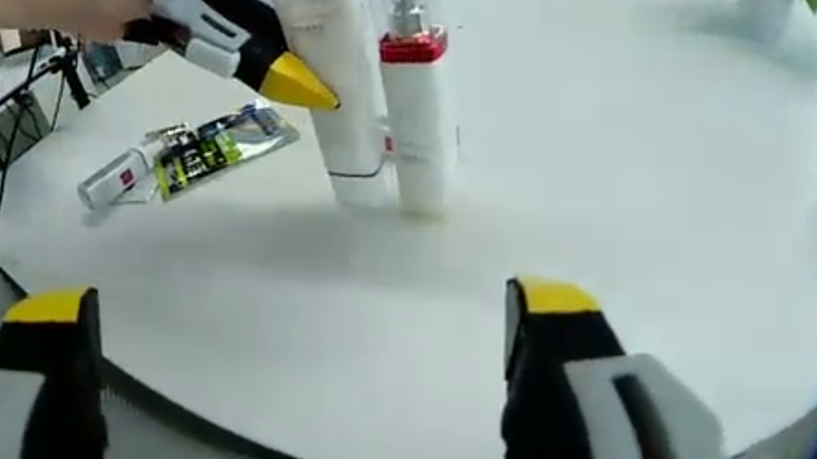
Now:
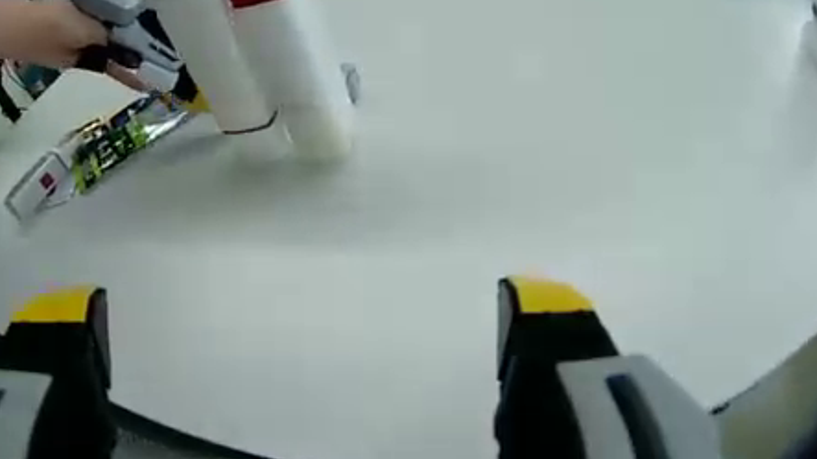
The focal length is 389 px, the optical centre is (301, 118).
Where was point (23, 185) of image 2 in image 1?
[101, 176]
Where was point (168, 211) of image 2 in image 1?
[260, 233]
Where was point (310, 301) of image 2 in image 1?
[400, 339]
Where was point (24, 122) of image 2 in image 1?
[96, 110]
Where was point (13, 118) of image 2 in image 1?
[81, 103]
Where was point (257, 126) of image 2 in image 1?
[365, 173]
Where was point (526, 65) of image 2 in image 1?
[604, 149]
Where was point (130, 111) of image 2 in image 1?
[219, 124]
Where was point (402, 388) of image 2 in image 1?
[473, 422]
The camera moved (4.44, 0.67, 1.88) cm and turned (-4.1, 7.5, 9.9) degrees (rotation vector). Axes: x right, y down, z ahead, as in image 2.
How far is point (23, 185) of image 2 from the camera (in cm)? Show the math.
Same point in image 1: (101, 176)
Lens distortion: too large to triangulate
Depth ≈ 33.5 cm
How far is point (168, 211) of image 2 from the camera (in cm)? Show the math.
Same point in image 1: (260, 233)
Lens distortion: too large to triangulate
Depth ≈ 27.9 cm
